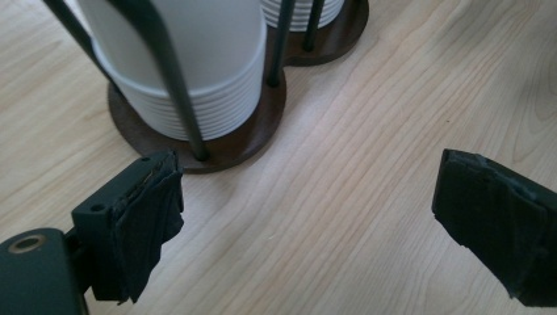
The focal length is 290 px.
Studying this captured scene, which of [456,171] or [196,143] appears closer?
[456,171]

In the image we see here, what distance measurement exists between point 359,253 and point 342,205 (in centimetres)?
2.8

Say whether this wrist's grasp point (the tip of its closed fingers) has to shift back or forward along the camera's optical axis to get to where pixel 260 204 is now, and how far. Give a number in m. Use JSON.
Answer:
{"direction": "forward", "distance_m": 0.052}

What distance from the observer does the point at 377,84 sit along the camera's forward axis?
20.3 cm

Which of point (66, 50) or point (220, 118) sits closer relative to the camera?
point (220, 118)

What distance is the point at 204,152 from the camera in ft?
0.488

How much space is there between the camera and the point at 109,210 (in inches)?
2.40

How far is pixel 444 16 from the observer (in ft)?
0.769

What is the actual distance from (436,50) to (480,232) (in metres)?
0.192

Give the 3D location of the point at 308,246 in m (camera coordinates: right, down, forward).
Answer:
(0.017, 0.050, 0.158)

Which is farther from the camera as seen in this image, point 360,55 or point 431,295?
point 360,55

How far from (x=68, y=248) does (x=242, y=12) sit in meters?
0.091

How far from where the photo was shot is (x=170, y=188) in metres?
0.086

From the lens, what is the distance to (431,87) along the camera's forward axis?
0.679 ft

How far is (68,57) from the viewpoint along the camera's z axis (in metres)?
0.185

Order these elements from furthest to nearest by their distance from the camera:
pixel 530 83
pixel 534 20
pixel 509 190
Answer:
pixel 534 20, pixel 530 83, pixel 509 190

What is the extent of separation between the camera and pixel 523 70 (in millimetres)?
223

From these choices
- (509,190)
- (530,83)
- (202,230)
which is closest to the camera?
(509,190)

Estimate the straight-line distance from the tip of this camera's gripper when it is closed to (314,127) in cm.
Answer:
7.8

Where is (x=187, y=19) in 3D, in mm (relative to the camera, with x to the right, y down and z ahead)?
(-29, -44, 90)

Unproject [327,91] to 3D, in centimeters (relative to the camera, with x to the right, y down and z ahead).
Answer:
(3.5, -4.5, 19.6)

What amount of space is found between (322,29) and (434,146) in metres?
0.111

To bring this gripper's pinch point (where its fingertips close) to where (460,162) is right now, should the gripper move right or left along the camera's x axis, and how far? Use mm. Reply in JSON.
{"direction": "right", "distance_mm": 39}

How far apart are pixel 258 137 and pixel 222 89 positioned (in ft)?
0.157

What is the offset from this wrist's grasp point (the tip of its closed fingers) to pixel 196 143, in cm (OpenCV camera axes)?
(-4.9, -1.3, 2.1)

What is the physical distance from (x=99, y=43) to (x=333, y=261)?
0.151 m

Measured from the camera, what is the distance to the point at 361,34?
0.676ft
